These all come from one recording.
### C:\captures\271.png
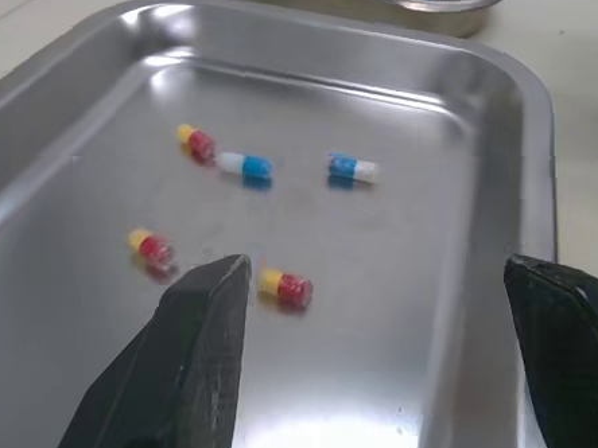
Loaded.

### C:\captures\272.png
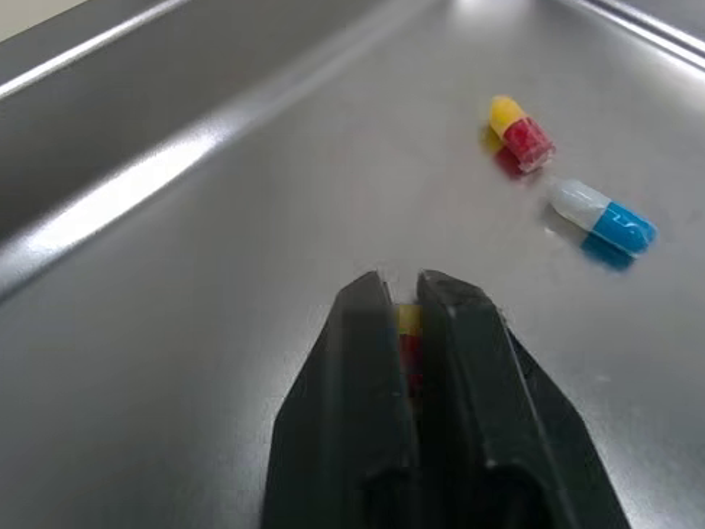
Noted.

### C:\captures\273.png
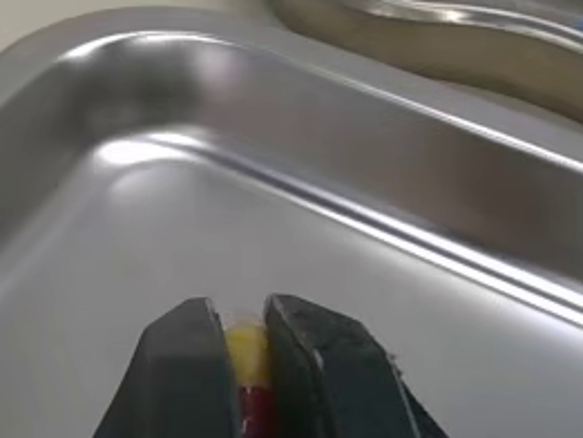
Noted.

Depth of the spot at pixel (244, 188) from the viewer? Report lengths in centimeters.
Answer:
approx. 21 cm
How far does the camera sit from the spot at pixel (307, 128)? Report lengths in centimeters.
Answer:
approx. 21 cm
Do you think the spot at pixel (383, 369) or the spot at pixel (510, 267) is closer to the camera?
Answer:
the spot at pixel (383, 369)
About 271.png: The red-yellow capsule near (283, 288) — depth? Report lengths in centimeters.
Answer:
approx. 17 cm
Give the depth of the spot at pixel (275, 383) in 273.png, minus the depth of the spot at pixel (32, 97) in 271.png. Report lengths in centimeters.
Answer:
-12 cm
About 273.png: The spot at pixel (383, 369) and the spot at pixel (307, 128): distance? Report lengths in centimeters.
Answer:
approx. 14 cm
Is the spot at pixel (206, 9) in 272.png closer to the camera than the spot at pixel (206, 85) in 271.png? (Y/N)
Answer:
Y
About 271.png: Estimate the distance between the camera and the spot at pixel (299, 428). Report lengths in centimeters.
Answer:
approx. 14 cm
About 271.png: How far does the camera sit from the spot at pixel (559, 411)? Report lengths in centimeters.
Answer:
approx. 8 cm
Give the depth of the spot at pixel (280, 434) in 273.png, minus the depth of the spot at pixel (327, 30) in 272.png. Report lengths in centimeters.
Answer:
-5 cm
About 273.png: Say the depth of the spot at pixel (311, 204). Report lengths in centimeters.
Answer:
approx. 21 cm
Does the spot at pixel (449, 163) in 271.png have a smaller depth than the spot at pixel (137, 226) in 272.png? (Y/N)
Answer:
N
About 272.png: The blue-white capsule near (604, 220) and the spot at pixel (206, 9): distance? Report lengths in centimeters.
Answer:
approx. 9 cm
